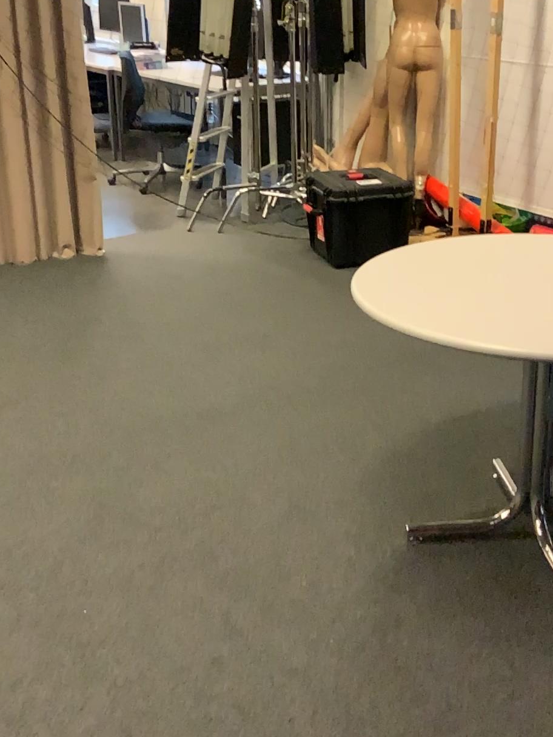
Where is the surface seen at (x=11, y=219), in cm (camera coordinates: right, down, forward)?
(-136, -77, 498)

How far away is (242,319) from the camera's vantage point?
4241 millimetres

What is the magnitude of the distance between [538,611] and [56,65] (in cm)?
369

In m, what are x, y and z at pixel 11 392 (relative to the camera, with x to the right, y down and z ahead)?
(-0.96, 0.08, 3.58)

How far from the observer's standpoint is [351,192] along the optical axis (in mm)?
4837

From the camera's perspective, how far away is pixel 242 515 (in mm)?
2821

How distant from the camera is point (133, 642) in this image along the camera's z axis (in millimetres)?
2312

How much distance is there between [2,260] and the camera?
503 cm

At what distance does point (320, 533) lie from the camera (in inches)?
107

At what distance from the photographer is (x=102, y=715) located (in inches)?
82.9

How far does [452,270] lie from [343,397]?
1.13m

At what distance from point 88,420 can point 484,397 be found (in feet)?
4.62

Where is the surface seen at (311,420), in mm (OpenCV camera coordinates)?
(121, 176, 3369)

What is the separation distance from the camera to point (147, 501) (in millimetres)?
2889

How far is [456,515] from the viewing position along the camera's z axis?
9.25ft

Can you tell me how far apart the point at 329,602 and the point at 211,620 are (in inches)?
11.5

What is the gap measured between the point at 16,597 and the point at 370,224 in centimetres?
289
